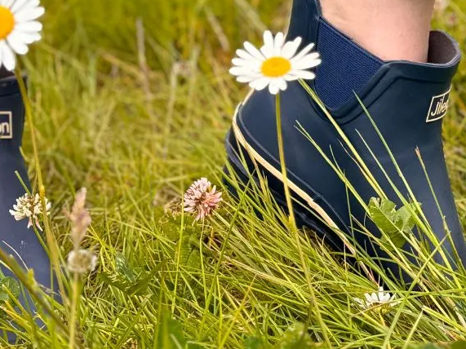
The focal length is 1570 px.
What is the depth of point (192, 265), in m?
0.964
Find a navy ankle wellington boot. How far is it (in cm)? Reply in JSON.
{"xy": [369, 159], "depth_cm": 100.9}
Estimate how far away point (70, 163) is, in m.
1.218
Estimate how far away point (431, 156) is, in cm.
102.1
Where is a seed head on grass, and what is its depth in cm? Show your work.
Location: (77, 236)
Edge pixels: (80, 188), (81, 274)
Size in the image = √((81 − 80)² + (274 − 188)²) = 86 px
Real size ≈ 4.2 cm
Distance from the camera = focal length × real size ÷ size in the image = 1570 × 4.2 ÷ 86 = 76.7 cm
